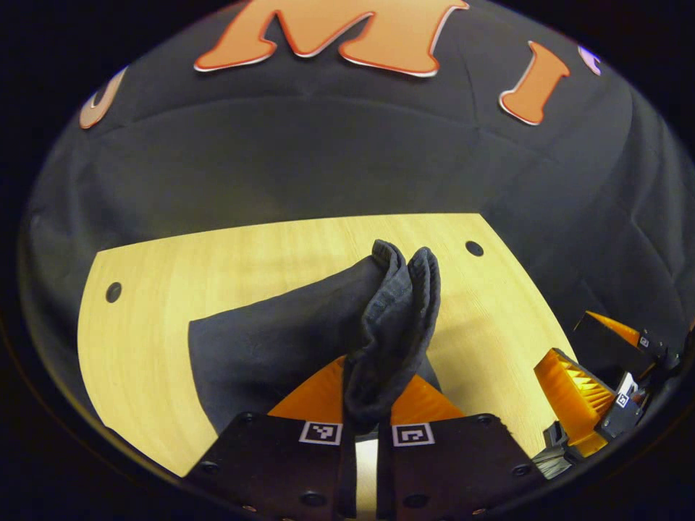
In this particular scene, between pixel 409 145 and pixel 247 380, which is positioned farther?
pixel 409 145

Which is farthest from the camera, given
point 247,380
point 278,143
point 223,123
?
point 278,143

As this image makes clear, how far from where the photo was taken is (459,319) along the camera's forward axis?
358 millimetres

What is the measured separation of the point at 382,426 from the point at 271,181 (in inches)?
17.50

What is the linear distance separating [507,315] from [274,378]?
433mm

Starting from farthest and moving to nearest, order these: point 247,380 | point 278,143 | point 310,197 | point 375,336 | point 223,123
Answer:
point 310,197
point 278,143
point 223,123
point 247,380
point 375,336

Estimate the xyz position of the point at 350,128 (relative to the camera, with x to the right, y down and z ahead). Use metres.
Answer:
(0.001, -0.259, 0.341)

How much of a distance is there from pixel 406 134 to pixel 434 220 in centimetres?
27.3

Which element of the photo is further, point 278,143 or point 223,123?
point 278,143

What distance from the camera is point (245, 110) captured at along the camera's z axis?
0.877 feet

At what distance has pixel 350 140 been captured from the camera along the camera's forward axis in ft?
1.187

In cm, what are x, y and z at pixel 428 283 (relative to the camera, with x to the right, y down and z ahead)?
(5.7, 1.8, 15.6)

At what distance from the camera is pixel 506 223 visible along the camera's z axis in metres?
0.662

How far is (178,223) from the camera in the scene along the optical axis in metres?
0.394

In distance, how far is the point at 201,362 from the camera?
0.234 meters

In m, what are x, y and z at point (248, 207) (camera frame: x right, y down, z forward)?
(-0.203, -0.123, 0.433)

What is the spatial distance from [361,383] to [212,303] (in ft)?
0.995

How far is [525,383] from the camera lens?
0.268m

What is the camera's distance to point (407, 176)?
458 mm

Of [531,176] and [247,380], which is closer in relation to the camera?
[247,380]

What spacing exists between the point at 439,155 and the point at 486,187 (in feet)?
0.729

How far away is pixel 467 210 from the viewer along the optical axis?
1.990 feet

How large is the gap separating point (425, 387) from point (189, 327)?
1.083 feet
